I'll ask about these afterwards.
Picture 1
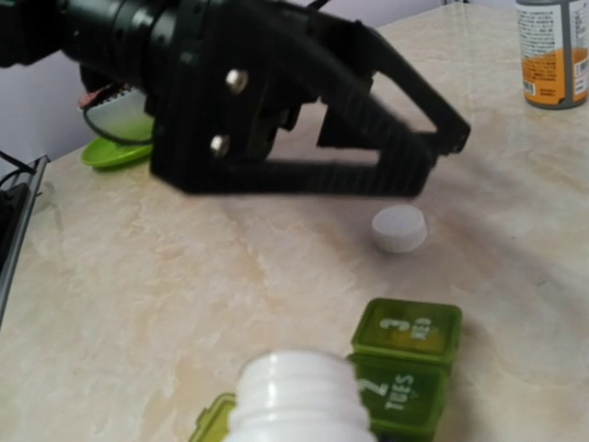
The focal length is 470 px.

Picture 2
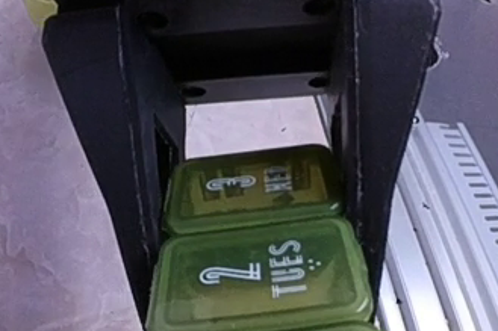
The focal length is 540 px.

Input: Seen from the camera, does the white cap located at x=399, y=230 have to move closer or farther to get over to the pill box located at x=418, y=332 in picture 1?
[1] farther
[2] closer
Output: [2]
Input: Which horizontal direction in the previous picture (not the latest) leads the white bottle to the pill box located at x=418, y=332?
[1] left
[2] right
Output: [2]
